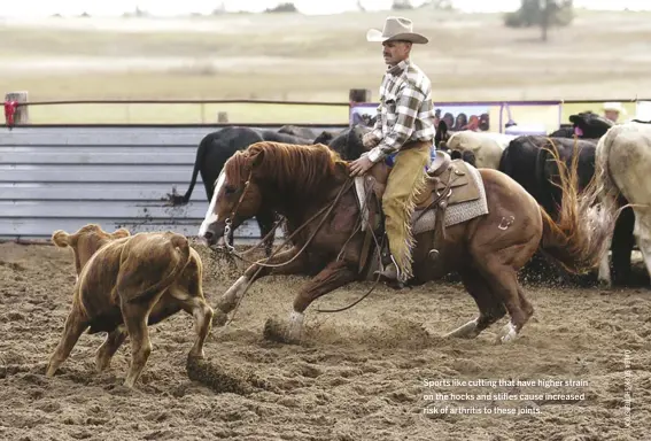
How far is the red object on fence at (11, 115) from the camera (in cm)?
2445.3
